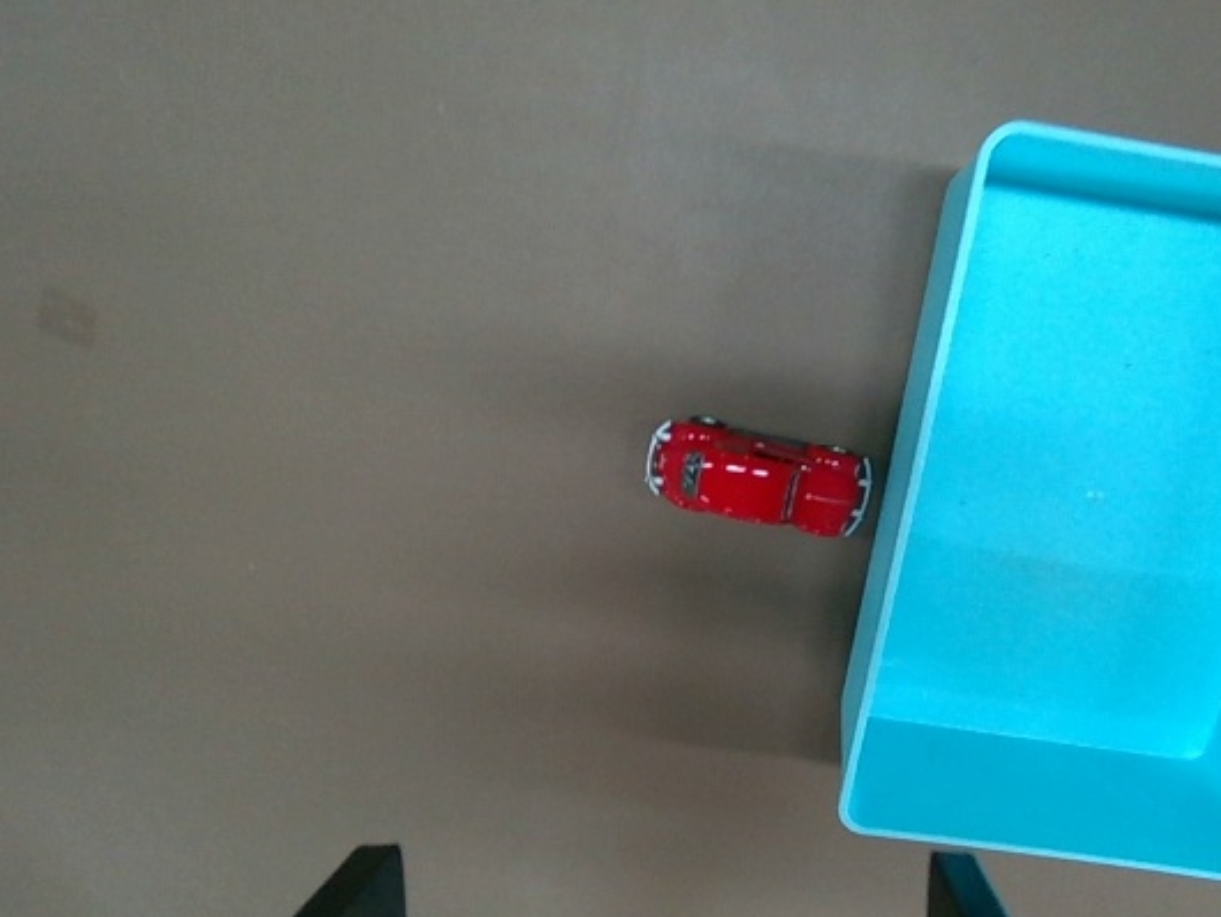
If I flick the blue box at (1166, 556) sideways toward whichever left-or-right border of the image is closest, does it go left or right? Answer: Right
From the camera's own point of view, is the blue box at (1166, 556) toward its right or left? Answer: Right
